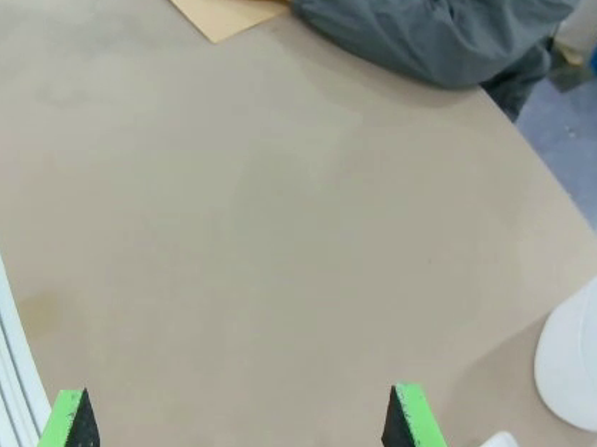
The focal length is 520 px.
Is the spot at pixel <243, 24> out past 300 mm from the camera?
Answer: Yes
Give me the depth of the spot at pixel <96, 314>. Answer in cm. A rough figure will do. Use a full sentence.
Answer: The spot at pixel <96, 314> appears at a camera distance of 46 cm.
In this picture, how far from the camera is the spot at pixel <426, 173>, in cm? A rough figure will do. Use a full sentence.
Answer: The depth of the spot at pixel <426, 173> is 55 cm.
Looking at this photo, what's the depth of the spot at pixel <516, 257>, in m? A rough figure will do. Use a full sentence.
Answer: From where the picture was taken, the spot at pixel <516, 257> is about 0.51 m away.
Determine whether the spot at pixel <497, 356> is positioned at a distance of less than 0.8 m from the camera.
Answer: Yes
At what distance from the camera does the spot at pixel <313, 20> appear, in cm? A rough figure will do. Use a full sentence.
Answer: Relative to the camera, the spot at pixel <313, 20> sits at a depth of 62 cm.
